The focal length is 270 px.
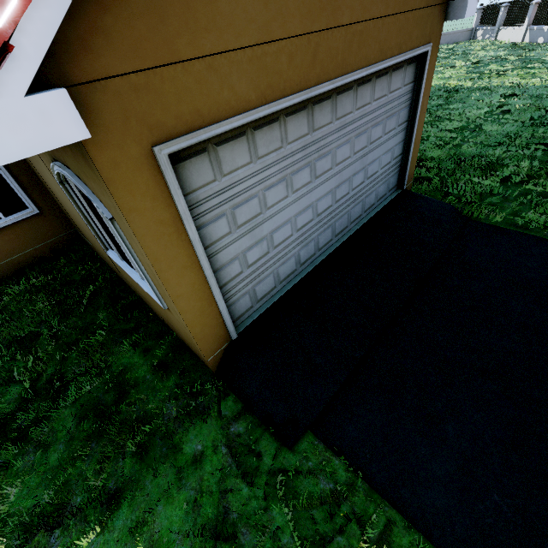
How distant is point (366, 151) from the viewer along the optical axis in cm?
466

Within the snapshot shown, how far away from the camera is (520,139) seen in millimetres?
8008

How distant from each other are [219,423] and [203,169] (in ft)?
9.67

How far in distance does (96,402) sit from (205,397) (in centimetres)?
157

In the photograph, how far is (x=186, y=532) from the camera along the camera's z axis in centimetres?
266

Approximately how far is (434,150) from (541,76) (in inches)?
451

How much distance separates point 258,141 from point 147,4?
1.38 m

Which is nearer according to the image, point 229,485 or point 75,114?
point 75,114

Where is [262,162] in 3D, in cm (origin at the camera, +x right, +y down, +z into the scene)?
(-13, -127, 311)

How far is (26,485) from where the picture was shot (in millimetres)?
3162

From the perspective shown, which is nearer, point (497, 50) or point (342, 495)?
point (342, 495)

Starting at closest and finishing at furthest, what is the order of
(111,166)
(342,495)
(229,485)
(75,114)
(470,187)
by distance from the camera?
(75,114), (111,166), (342,495), (229,485), (470,187)

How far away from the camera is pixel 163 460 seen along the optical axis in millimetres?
3156

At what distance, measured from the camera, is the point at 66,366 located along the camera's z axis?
4355 mm

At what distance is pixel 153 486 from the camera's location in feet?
9.77

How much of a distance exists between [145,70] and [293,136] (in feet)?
5.91

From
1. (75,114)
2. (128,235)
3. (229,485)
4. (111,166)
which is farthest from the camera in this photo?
(229,485)

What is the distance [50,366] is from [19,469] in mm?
1465

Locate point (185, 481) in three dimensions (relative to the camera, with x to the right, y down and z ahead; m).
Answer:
(-0.96, 2.25, 2.97)

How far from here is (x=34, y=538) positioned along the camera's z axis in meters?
2.79

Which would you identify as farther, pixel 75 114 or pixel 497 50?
pixel 497 50

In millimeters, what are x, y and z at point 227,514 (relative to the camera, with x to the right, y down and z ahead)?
(-467, 2402, 2740)

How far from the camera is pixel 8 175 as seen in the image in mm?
5855
